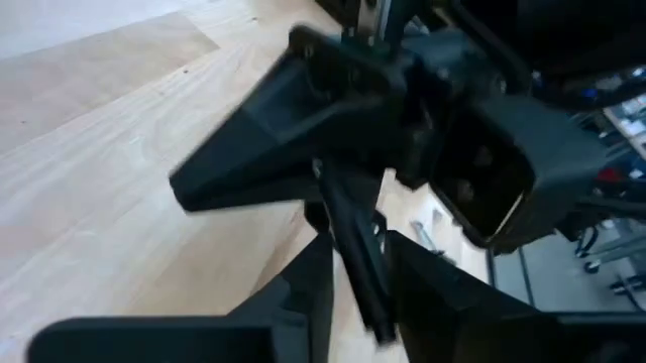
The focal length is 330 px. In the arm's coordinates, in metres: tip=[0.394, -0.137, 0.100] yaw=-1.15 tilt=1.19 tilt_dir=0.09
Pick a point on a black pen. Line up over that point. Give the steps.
Black pen: at (348, 222)
Where the gripper would land: (220, 325)
Error right in the picture ~ -0.011 m (measured in the arm's xy plane; from this camera angle, the point appears right of the landing spot)
Error up in the picture ~ -0.002 m
Picture right, in the arm's axes = (cos(yaw), sin(yaw)) = (cos(-1.15), sin(-1.15)) = (0.408, -0.913)
Picture up, in the arm's axes = (-sin(yaw), cos(yaw)) = (0.913, 0.408)
Move = error right * picture right + error up * picture up = -0.011 * (0.408, -0.913) + (-0.002) * (0.913, 0.408) = (-0.006, 0.009) m
New position = tip + move = (0.394, -0.137) + (-0.006, 0.009) = (0.388, -0.128) m
Length of the move = sqrt((-0.006)**2 + 0.009**2) = 0.011 m
Already lined up (within 0.02 m)? 0.011 < 0.02, so yes
